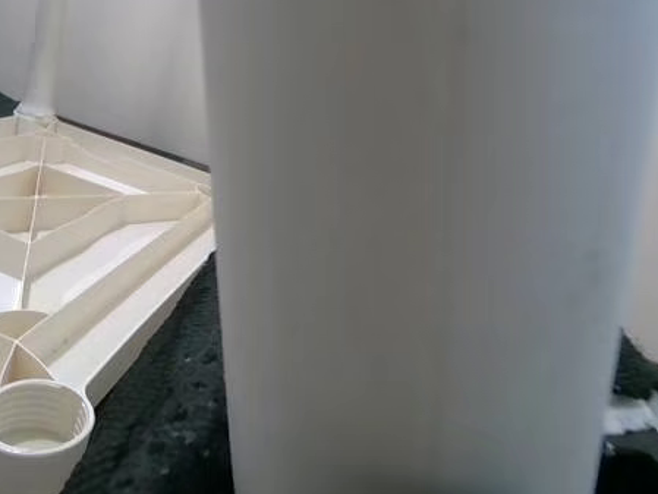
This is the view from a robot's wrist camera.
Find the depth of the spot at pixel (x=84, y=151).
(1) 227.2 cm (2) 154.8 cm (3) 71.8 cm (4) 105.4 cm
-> (3) 71.8 cm
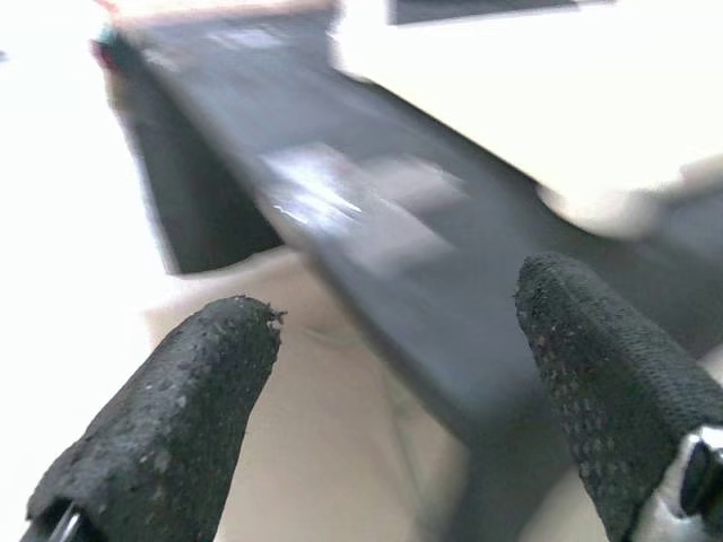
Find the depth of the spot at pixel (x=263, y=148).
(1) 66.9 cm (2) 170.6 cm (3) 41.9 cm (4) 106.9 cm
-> (3) 41.9 cm
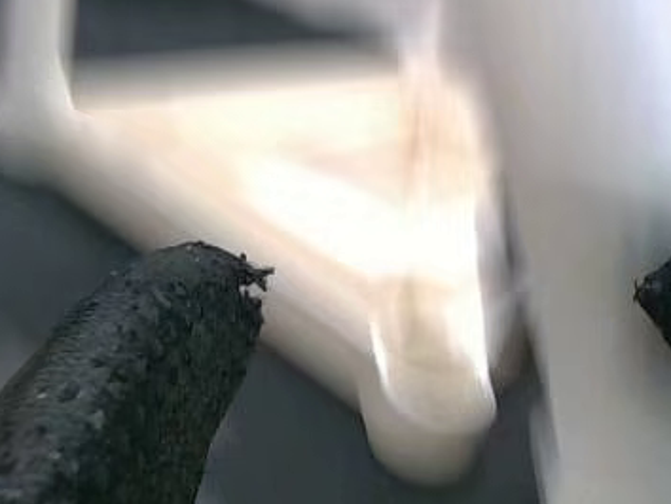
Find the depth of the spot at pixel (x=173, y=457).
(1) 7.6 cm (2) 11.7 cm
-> (1) 7.6 cm
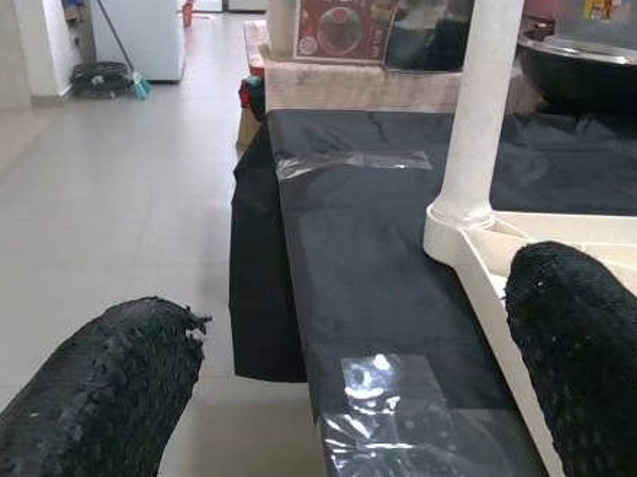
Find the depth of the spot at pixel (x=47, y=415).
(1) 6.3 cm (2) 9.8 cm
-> (1) 6.3 cm
